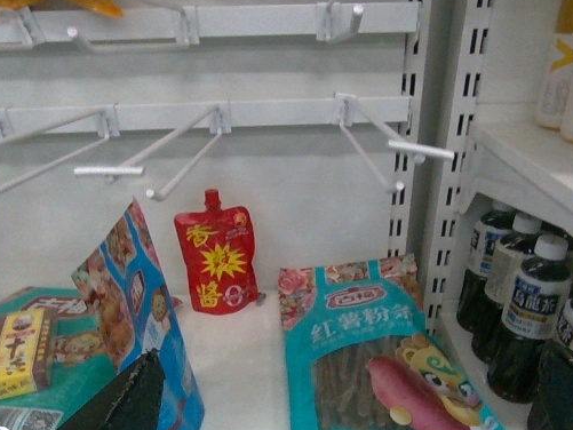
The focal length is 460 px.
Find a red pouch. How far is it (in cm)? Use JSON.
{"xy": [217, 263], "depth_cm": 60.7}
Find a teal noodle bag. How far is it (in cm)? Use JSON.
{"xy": [394, 388], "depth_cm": 44.3}
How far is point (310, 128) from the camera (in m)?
0.577
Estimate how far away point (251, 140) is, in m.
0.578
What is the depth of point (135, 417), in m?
0.084
